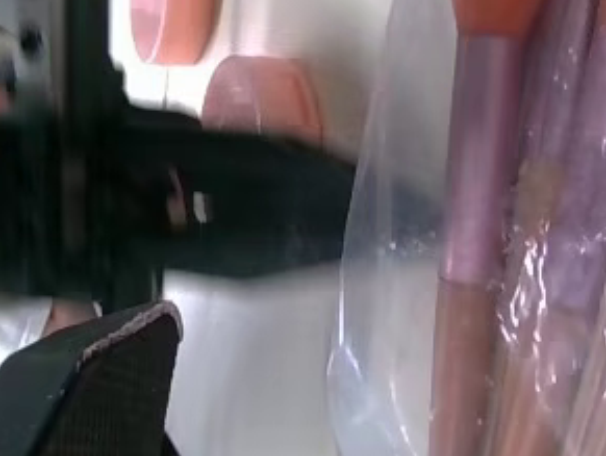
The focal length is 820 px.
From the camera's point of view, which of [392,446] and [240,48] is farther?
[240,48]

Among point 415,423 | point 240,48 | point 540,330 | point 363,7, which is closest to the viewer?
point 540,330

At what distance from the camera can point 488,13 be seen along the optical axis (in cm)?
11.6

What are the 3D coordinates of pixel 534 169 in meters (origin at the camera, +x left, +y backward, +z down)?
(-0.034, -0.117, -0.008)

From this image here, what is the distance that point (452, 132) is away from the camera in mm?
127

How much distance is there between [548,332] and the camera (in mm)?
114

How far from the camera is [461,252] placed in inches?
4.91

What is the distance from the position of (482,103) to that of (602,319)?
36mm

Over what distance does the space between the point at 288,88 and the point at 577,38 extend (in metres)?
0.112

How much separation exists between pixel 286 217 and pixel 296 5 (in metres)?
0.097

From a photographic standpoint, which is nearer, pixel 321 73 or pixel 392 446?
pixel 392 446

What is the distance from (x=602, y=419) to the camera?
105 millimetres

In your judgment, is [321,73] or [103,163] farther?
[321,73]

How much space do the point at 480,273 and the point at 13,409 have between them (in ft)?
0.242

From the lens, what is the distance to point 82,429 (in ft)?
0.234

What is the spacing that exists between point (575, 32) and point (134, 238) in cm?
9.6

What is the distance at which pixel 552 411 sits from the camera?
0.113m

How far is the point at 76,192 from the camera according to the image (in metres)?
0.163

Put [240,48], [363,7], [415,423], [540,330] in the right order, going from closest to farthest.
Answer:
[540,330]
[415,423]
[363,7]
[240,48]

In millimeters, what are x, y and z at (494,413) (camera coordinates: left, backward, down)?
(-30, -124, 29)

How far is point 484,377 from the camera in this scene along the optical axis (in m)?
0.124

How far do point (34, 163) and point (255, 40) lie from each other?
0.130 meters

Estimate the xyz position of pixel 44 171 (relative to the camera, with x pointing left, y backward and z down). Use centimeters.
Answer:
(4.8, -15.9, -1.0)
